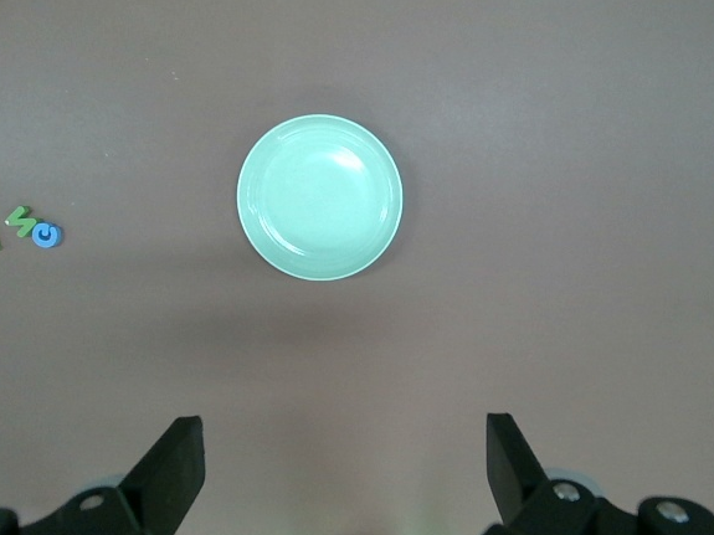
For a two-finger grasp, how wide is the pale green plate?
7.8 inches
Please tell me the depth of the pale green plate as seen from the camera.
23.4 inches
